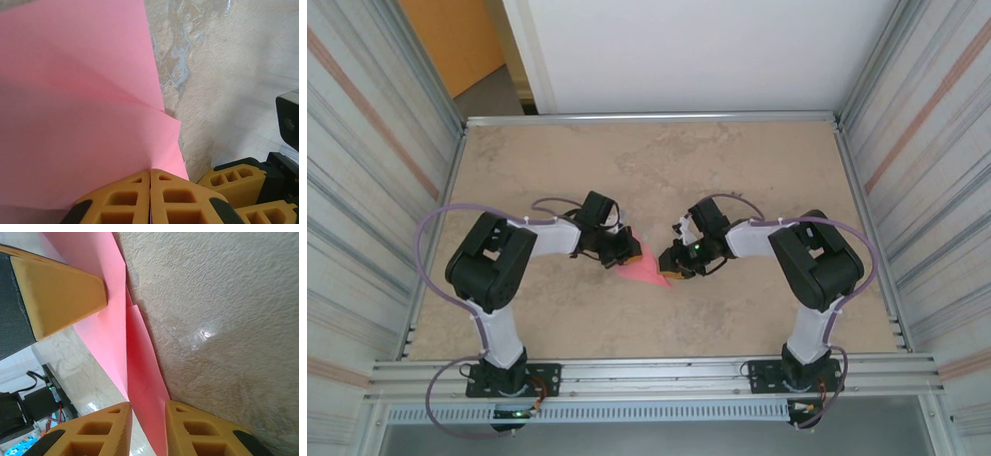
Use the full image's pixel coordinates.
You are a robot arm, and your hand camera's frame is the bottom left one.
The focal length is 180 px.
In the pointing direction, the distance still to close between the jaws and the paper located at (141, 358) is 12 millimeters.
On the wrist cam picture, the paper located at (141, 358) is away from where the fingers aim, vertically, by 23 millimeters up.
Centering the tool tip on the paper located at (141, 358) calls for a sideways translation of 5 millimeters left.
